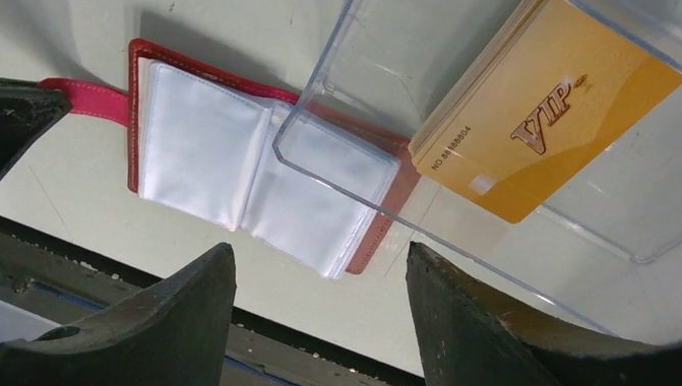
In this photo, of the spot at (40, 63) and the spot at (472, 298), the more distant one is the spot at (40, 63).
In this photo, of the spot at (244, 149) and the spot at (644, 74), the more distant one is the spot at (244, 149).
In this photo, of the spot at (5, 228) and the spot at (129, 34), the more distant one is the spot at (5, 228).
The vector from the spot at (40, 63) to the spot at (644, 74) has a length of 0.29 m.
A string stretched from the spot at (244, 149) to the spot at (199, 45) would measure 0.06 m.
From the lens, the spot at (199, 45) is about 0.21 m away.
